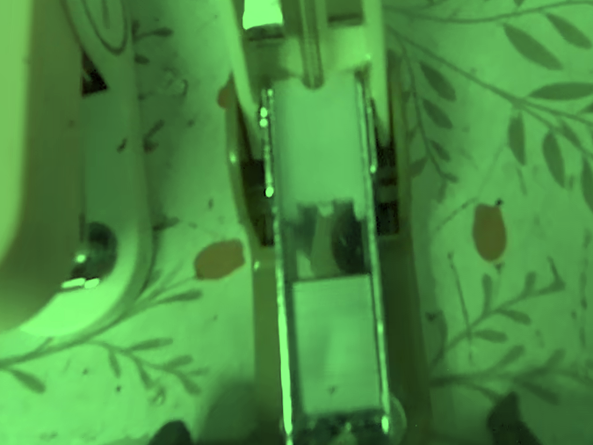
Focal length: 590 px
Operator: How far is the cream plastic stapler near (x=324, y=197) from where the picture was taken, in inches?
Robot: Estimated at 3.6 in.
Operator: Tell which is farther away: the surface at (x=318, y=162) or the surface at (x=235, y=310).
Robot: The surface at (x=235, y=310).
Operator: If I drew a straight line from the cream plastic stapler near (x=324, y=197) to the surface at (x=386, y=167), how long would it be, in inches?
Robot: 0.4 in
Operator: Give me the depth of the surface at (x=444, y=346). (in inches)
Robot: Its depth is about 4.2 in.
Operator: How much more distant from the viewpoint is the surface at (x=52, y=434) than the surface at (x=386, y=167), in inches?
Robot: Around 0.8 in, I think.
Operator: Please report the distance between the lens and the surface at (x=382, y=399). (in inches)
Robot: Close to 3.6 in.
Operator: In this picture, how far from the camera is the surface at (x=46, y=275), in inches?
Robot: It's 3.4 in away.
